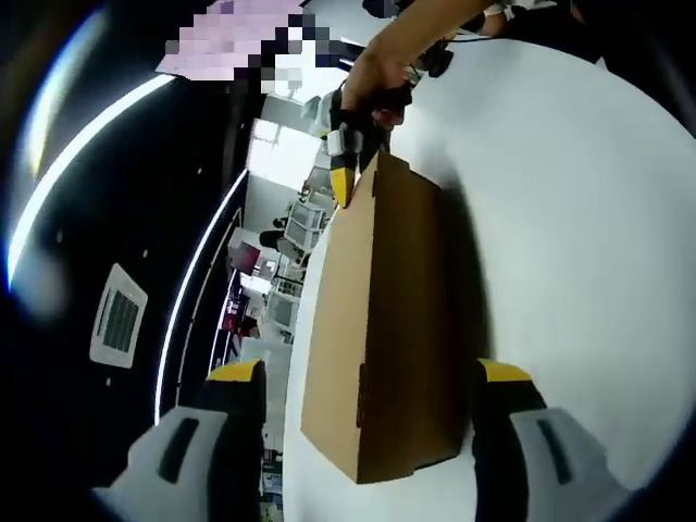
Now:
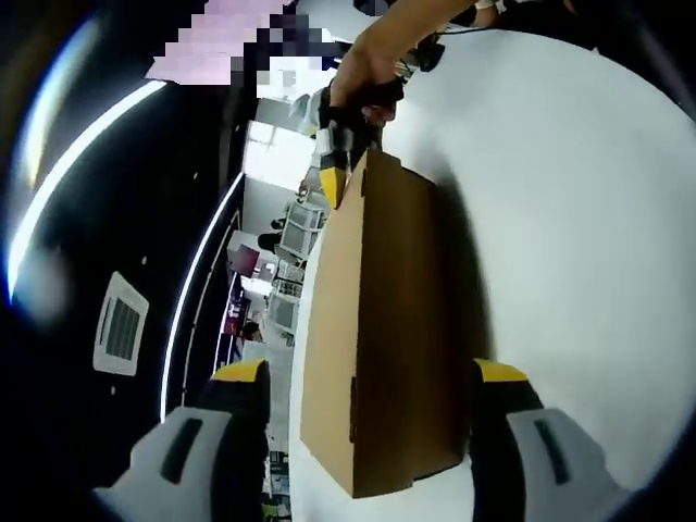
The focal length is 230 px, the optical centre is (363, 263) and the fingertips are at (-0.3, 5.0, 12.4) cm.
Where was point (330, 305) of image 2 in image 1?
[337, 300]
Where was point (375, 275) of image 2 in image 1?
[384, 273]
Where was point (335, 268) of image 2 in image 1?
[343, 265]
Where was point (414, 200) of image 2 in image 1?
[421, 203]
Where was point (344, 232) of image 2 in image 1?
[353, 230]
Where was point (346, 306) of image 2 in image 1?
[355, 300]
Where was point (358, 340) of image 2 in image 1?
[367, 333]
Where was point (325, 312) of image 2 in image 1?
[332, 307]
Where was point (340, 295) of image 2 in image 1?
[349, 286]
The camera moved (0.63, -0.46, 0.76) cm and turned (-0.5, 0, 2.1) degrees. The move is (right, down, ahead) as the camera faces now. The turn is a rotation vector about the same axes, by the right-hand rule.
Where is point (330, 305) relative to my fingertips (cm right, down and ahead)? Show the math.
Match in image 1: (337, 300)
Lens distortion: small
Corrected for the turn = (337, 300) rotated by (0.5, 0, -2.1) degrees = (338, 299)
Shift in x = 338 - 330 = 8 px, too small to triangulate
Depth ~ 20.2 cm
Right of the camera ~ -3.0 cm
Down from the camera ~ 3.8 cm
Offset = (right, down, depth) - fingertips = (-3.0, 3.8, 20.2) - (-0.3, 5.0, 12.4) = (-2.7, -1.2, 7.8) cm
Between the fingers? no
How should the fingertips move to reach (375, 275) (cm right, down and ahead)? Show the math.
Match in image 1: (384, 273)
Lens distortion: small
Corrected for the turn = (384, 273) rotated by (0.5, 0, -2.1) degrees = (384, 270)
Shift in x = 384 - 375 = 9 px, too small to triangulate
Depth ~ 15.8 cm
Right of the camera = (x - centre x) * depth / focal length = (375 - 363) * 15.8 / 230 = 0.8 cm
Down from the camera = (y - centre y) * depth / focal length = (275 - 263) * 15.8 / 230 = 0.8 cm
Offset = (right, down, depth) - fingertips = (0.8, 0.8, 15.8) - (-0.3, 5.0, 12.4) = (1.1, -4.2, 3.4) cm
Between the fingers? no
